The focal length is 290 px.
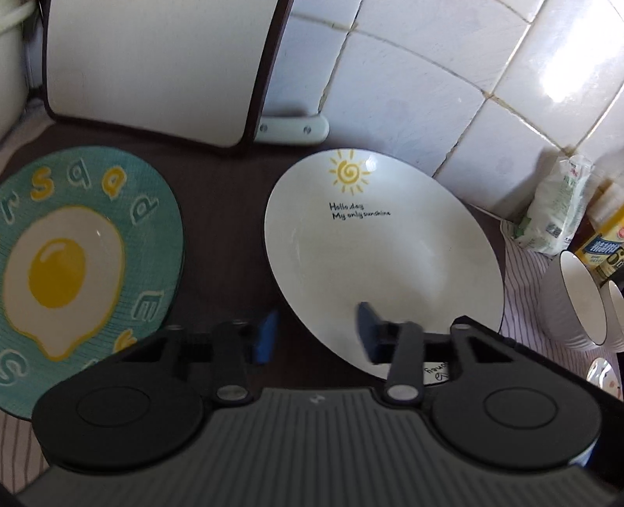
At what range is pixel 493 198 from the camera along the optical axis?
329 millimetres

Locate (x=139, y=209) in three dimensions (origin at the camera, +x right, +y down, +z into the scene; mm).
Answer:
(-123, -23, 178)

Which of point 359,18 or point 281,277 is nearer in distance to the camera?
point 281,277

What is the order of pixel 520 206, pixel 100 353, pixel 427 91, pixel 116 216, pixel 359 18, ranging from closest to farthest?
pixel 100 353 < pixel 116 216 < pixel 359 18 < pixel 427 91 < pixel 520 206

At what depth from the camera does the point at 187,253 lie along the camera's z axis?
18.5 cm

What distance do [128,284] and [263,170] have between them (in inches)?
5.88

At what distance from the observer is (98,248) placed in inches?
6.27

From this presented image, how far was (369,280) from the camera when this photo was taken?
213 mm

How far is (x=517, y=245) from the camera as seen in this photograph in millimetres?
318

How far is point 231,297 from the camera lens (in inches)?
6.99

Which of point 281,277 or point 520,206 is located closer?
point 281,277

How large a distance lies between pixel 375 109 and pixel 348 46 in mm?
72

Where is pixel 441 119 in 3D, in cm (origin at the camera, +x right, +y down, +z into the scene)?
(13.3, -12.8, 26.6)

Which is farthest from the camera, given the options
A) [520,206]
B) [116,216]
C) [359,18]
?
[520,206]

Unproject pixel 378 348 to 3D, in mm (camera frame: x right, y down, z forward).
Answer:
(23, 38, 98)

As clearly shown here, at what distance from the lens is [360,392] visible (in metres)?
0.061

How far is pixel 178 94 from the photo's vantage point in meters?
0.209

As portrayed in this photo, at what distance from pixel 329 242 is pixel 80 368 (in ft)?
0.628

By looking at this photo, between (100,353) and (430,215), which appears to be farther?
(430,215)

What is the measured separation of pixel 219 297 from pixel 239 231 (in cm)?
5.4

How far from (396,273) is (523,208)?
0.260 m

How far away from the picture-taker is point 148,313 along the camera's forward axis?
136mm

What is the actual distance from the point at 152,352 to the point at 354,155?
0.225 metres
